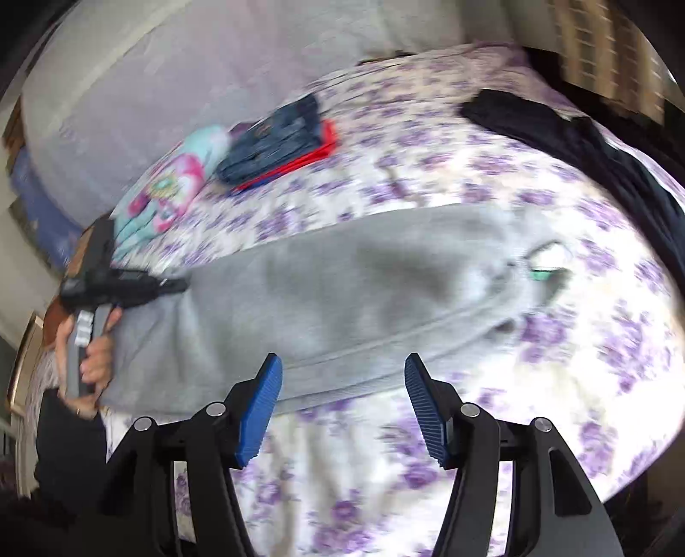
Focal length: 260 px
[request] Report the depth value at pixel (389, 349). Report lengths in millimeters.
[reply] About 166 millimeters from the camera.
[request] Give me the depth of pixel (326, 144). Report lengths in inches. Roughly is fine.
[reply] It's roughly 17 inches from the lens.
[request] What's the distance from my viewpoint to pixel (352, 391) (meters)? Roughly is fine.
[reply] The camera is 0.17 meters from pixel (352, 391).
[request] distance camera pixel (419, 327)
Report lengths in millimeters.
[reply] Somewhere near 162 millimeters.
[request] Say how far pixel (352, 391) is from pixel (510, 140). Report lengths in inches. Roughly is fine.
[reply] Estimated: 17 inches.
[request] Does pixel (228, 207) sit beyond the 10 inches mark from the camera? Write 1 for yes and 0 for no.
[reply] 1
